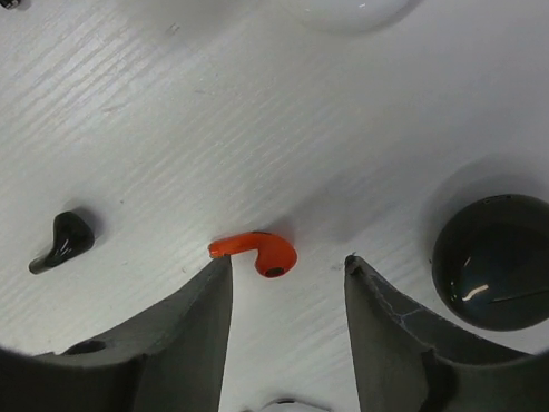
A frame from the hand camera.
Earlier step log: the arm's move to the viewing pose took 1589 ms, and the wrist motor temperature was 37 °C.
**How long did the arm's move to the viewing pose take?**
1589 ms

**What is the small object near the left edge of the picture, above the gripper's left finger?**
A black earbud

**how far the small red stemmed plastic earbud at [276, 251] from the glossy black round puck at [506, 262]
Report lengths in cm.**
8 cm

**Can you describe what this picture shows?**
A gripper's two dark fingers reach over a pale surface with a red-orange earbud between them, a black earbud to the left, a glossy black round object to the right, and a white rounded object partly in view at the top.

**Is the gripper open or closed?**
The gripper is open.

